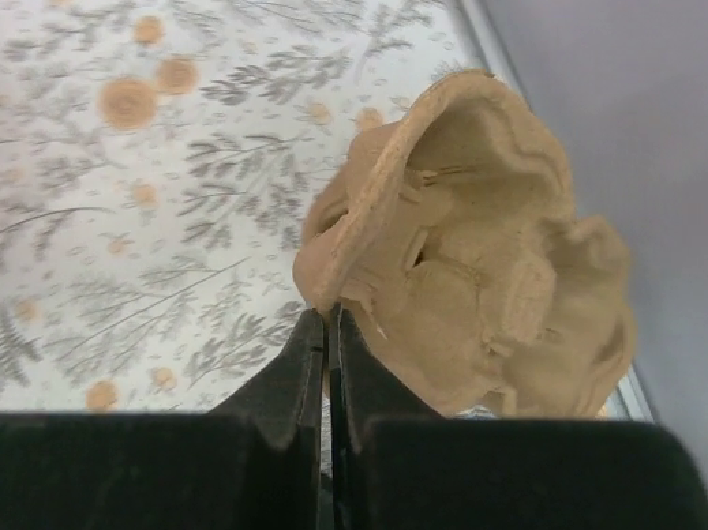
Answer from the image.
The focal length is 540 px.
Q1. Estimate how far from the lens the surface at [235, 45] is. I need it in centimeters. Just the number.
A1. 38.2

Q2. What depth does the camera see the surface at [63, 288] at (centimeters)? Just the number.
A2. 36.9

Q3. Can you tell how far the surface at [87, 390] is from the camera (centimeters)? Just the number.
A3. 37.1

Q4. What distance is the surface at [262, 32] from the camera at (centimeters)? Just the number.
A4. 38.3

